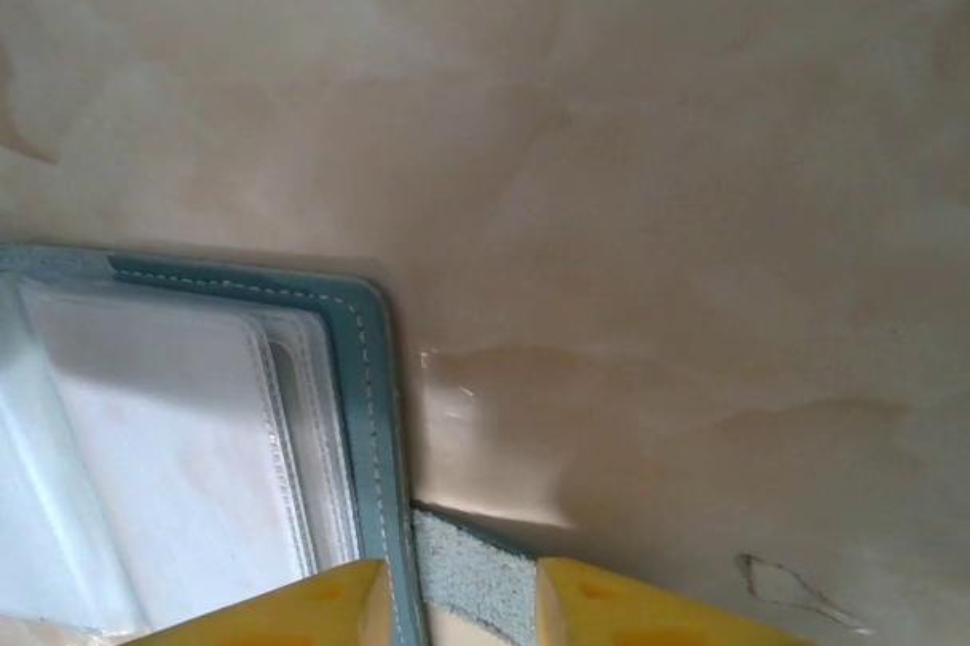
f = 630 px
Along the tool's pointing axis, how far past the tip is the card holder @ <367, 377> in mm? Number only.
16
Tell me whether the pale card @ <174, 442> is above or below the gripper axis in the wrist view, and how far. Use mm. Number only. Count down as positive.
-7
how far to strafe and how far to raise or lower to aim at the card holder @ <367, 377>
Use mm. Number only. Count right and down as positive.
-15, -27
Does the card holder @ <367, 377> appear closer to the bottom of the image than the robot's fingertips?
no
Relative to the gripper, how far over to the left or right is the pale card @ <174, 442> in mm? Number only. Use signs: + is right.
-53
